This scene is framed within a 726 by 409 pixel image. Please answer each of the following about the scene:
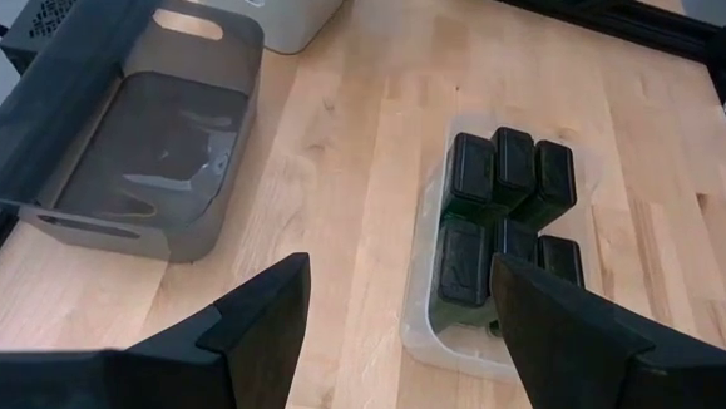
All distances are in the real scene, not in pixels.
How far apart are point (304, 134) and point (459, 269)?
205 mm

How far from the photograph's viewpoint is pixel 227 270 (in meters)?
0.313

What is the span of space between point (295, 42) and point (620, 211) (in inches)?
15.06

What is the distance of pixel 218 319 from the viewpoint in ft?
0.222

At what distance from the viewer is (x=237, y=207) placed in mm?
340

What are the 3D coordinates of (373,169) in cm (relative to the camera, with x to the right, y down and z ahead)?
(1.0, -3.3, 38.5)

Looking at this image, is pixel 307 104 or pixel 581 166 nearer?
pixel 307 104

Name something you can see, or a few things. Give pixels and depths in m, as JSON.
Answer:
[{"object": "dark grey bin", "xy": [124, 126], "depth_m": 0.352}]

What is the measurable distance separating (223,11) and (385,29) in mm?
216

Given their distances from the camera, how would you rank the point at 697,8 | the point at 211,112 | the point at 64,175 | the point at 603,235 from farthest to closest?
the point at 697,8 > the point at 603,235 > the point at 211,112 > the point at 64,175

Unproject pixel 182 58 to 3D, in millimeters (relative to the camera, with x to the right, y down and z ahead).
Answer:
(-164, -133, 368)

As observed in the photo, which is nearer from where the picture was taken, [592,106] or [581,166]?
[581,166]

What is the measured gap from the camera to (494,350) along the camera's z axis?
12.81 inches

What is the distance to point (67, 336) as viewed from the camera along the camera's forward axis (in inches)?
10.65

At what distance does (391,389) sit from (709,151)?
0.505 metres

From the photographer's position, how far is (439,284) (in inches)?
10.07

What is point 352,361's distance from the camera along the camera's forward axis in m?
0.301

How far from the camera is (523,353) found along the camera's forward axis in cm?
9.0
